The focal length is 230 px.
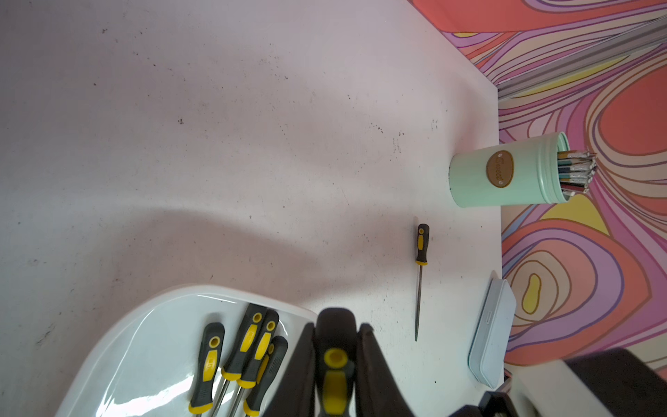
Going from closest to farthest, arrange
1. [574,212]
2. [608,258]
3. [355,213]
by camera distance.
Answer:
[355,213]
[608,258]
[574,212]

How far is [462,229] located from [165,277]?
19.26 inches

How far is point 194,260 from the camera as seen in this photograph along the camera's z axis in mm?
197

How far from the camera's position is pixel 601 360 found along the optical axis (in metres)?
0.103

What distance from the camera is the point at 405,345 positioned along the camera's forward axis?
0.352 metres

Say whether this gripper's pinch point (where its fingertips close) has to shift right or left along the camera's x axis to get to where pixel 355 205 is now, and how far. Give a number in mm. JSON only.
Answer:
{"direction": "right", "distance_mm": 27}

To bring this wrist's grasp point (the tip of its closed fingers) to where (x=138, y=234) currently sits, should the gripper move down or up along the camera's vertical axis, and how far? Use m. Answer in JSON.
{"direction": "up", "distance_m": 0.030}

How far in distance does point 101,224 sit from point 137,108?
85 millimetres

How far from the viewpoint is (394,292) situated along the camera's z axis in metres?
0.342

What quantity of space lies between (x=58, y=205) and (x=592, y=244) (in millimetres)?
829

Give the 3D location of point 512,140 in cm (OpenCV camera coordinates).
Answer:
(49.7, -17.0, 65.0)

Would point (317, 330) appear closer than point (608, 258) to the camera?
Yes

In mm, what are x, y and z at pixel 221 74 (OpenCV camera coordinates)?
(-106, -115, 218)

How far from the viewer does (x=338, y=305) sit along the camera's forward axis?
0.284m

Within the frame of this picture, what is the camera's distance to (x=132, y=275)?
0.173 meters

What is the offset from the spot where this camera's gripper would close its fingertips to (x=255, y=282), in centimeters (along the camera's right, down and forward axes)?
(-7.7, 2.0, 13.1)

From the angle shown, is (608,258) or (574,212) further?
(574,212)

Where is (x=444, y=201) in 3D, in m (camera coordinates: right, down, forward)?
(0.207, -0.007, 0.439)

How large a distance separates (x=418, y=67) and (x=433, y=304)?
38.9cm

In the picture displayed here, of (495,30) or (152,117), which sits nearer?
(152,117)

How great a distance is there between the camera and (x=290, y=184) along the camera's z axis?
0.254 m

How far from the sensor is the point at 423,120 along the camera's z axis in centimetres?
41.3

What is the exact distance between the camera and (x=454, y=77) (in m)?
0.490

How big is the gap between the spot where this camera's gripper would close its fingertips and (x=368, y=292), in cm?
22.9

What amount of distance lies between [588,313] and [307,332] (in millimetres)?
717

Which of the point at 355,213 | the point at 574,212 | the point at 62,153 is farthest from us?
the point at 574,212

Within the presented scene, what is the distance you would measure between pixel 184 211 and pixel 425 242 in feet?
1.062
